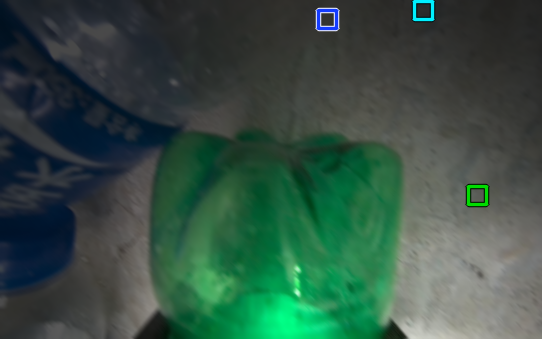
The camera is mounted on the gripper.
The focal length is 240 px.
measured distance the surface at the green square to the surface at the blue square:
7.8 cm
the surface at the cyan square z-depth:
7.6 cm
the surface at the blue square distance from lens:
8.0 cm
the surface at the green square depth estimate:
8.4 cm
